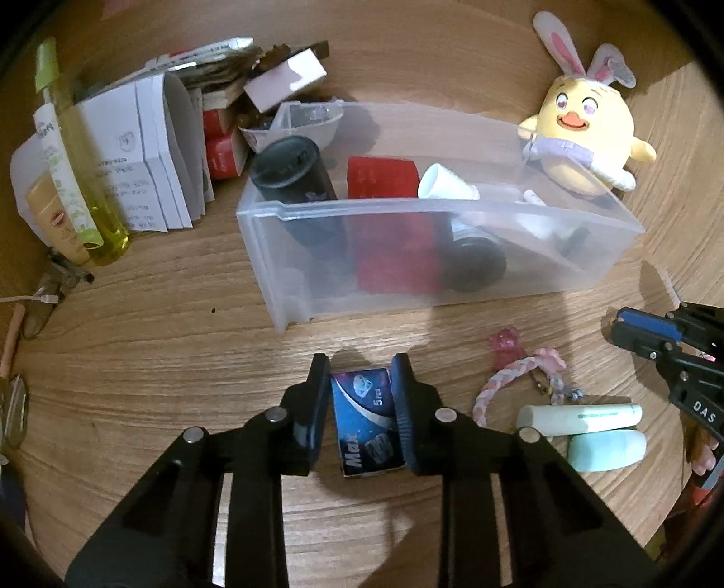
Query: Check: the spot at pixel <202, 334> nearer than 0.28 metres to camera? Reply YES or NO.
Result: YES.
Query: What depth would a depth sensor at the camera report for the spot at pixel <419, 229>? In m, please.
Result: 0.11
Query: For this image, determine the depth of the spot at pixel <522, 388>. In m, please.
Result: 0.13
Query: Give the depth of the spot at pixel <436, 65> relative to the camera. In m, please.
Result: 0.25
